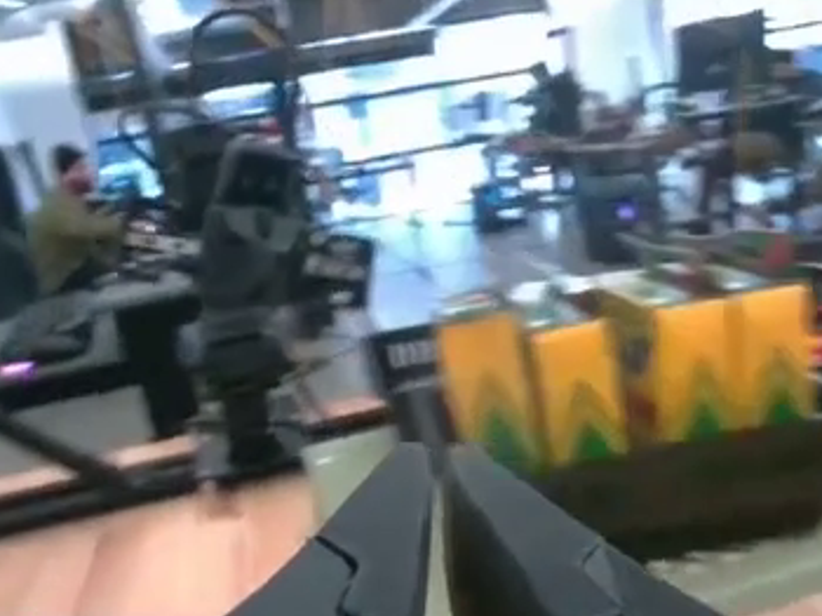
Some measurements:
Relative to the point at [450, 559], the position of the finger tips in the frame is higher.
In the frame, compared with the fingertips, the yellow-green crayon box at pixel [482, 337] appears higher.
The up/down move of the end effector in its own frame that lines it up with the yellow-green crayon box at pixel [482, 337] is 4 cm down.
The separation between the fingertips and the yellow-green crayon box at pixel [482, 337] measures 17 cm.
